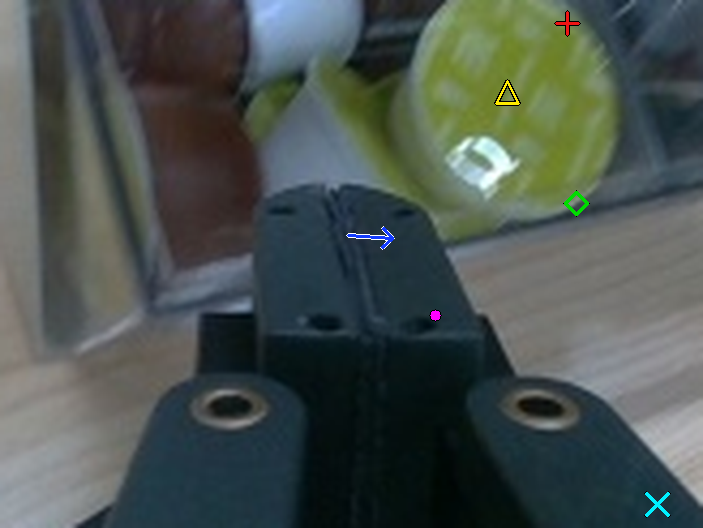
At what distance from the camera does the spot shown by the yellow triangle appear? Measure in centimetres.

21.3

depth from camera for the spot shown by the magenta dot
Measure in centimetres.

9.2

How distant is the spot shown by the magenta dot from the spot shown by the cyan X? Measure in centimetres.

3.1

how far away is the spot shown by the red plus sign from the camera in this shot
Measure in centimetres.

22.4

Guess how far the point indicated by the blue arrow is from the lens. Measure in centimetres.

11.3

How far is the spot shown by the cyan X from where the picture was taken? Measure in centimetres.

6.7

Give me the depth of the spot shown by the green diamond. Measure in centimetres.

21.6

